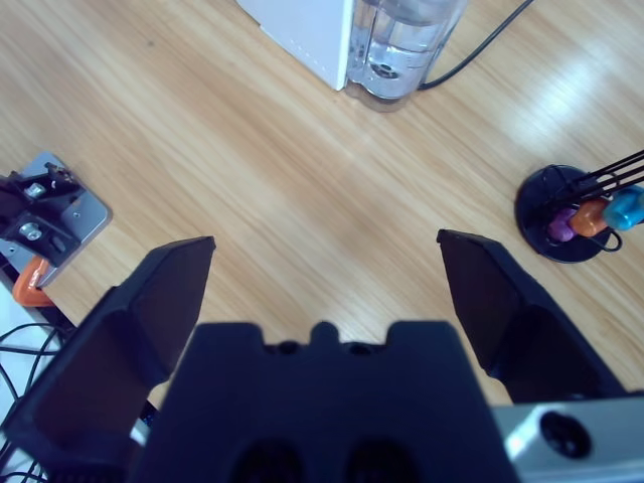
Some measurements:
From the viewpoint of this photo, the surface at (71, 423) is 5.8 centimeters away.
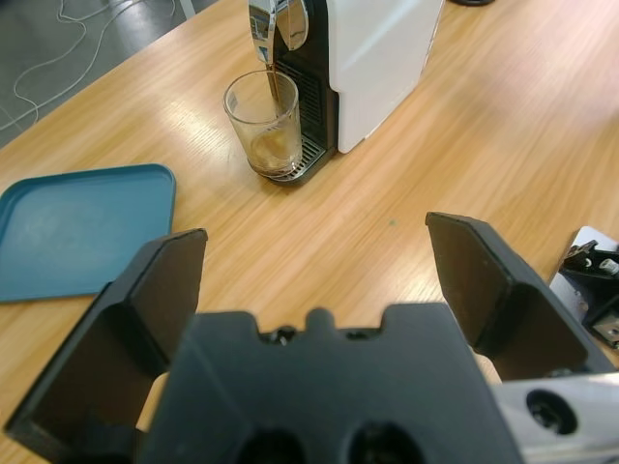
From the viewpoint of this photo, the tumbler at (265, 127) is 27.6 centimeters away.
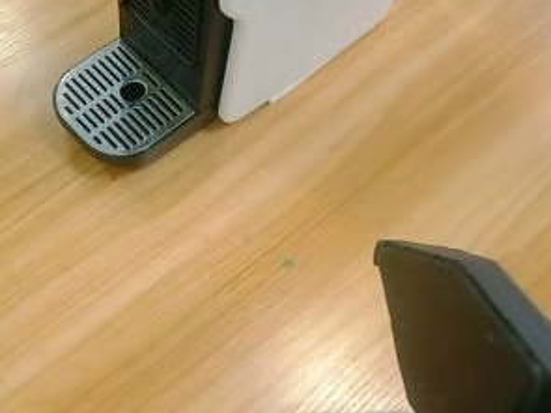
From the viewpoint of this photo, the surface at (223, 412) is 32.3 centimeters away.
